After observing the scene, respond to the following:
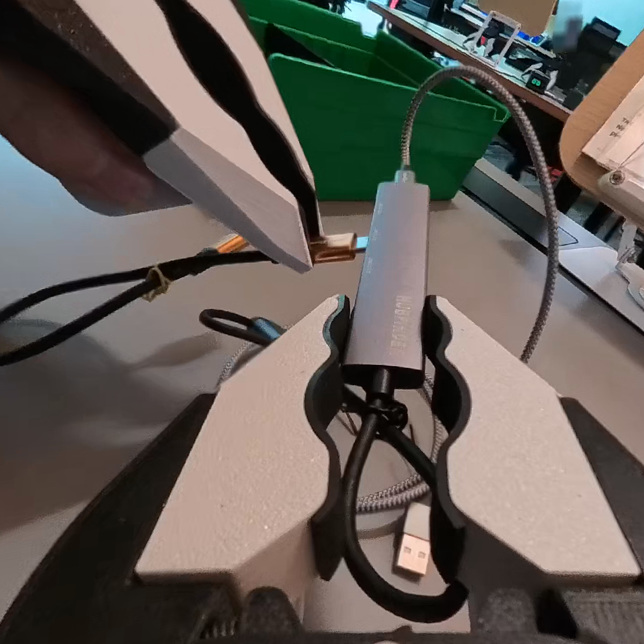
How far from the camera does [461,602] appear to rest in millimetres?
88

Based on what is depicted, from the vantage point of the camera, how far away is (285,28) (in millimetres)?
497

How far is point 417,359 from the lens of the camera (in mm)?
118

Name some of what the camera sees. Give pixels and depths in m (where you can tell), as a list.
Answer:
- braided grey cable (553, 243)
- orange metal plug (334, 247): 0.169 m
- black cable (68, 322)
- slim grey metal hub (388, 273): 0.145 m

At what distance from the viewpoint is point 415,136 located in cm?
39.9

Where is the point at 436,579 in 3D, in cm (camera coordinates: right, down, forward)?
(4.7, 10.1, 17.5)

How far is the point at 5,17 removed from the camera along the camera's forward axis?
100 mm

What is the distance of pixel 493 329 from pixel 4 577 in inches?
11.54

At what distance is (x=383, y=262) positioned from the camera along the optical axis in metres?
0.149

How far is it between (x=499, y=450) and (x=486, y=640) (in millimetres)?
33

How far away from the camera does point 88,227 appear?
28.4 cm

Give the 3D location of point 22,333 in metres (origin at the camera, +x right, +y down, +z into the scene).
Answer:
(-0.118, 0.006, 0.215)

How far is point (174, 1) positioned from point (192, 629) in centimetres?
14.8

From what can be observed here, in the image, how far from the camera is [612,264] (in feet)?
1.687
